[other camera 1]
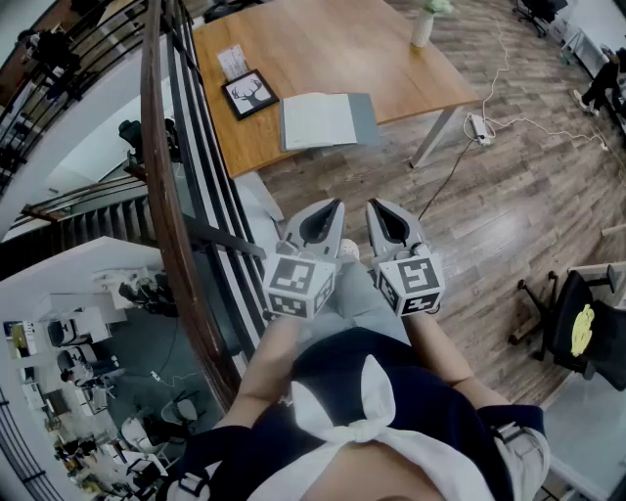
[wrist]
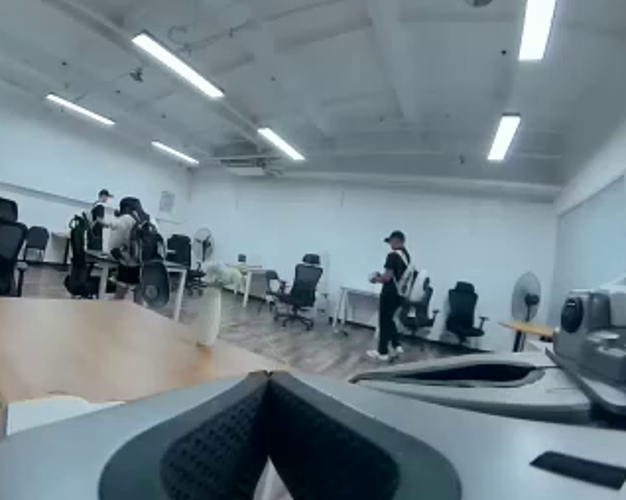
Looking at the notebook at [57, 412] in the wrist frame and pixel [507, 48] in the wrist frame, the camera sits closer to the notebook at [57, 412] in the wrist frame.
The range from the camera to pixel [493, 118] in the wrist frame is 432 cm.
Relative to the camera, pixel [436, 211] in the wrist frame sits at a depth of 552 cm.
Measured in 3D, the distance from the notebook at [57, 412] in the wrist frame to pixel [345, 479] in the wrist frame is 57 cm.
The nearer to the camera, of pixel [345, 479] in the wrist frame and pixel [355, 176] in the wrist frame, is pixel [345, 479] in the wrist frame.
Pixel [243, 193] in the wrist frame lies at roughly 676 cm from the camera.
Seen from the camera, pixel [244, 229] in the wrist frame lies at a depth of 663 cm.
